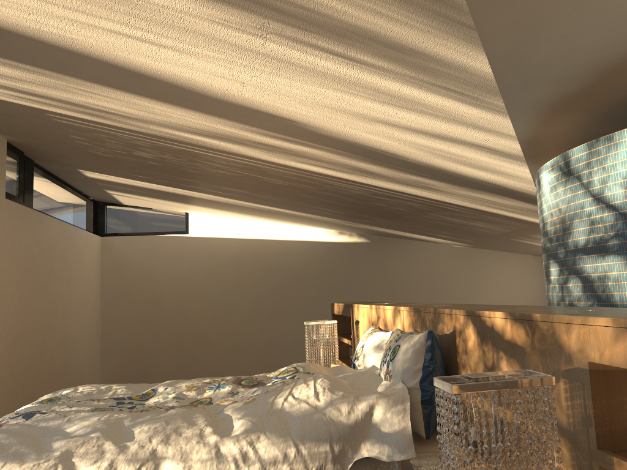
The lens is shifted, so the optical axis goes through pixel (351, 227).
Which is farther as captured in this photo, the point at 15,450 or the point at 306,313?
the point at 306,313

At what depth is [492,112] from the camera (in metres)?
2.85

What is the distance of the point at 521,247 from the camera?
7.51 metres

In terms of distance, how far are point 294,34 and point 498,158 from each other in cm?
187

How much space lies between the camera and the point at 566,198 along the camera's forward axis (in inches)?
111

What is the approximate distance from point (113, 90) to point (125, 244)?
14.9ft

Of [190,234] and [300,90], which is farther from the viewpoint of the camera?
[190,234]

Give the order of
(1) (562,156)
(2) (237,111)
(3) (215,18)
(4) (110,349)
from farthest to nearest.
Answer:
1. (4) (110,349)
2. (2) (237,111)
3. (1) (562,156)
4. (3) (215,18)

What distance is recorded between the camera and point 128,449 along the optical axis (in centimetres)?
187

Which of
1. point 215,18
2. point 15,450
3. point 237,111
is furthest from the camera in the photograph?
point 237,111

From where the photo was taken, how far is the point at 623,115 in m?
2.99

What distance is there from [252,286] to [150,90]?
4652mm

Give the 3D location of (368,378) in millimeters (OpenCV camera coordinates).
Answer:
(78, 701, 2502)

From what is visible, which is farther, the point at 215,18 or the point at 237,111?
the point at 237,111

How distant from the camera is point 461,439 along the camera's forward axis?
114 centimetres

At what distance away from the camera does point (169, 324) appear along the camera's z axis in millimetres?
7165

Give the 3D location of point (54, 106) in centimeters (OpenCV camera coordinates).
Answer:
(-192, -78, 349)

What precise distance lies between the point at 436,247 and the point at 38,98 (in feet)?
18.7

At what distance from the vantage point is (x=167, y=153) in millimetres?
4384

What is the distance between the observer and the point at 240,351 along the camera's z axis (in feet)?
23.9

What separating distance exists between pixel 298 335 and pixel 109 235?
2865mm

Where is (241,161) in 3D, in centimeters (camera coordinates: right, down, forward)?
(-89, -53, 439)

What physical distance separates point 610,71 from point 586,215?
26.7 inches
